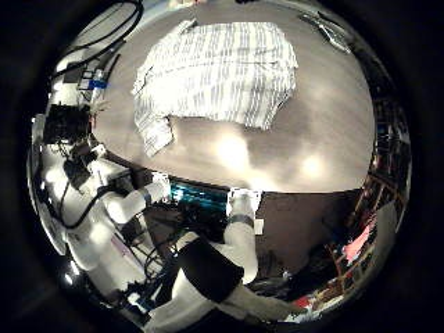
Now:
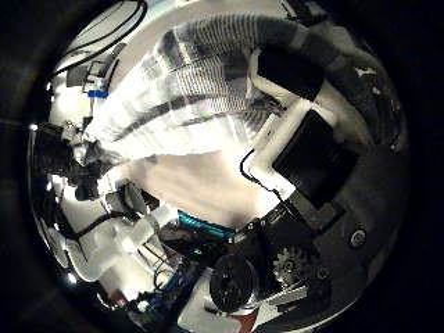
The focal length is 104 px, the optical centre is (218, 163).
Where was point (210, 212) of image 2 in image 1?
[201, 172]
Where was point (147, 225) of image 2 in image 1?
[139, 196]
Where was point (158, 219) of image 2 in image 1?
[151, 194]
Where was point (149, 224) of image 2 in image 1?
[141, 195]
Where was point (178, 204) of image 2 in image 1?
[171, 170]
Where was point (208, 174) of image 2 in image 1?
[200, 133]
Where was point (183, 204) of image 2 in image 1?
[177, 169]
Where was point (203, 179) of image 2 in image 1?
[195, 139]
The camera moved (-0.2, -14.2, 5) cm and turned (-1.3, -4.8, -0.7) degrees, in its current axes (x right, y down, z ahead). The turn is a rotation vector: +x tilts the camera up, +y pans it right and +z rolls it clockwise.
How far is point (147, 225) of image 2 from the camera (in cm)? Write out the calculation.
Same point in image 1: (139, 196)
Lens distortion: too large to triangulate
Depth: about 37.4 cm
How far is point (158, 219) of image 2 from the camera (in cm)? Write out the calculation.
Same point in image 1: (151, 194)
Lens distortion: too large to triangulate
Depth: about 42.8 cm
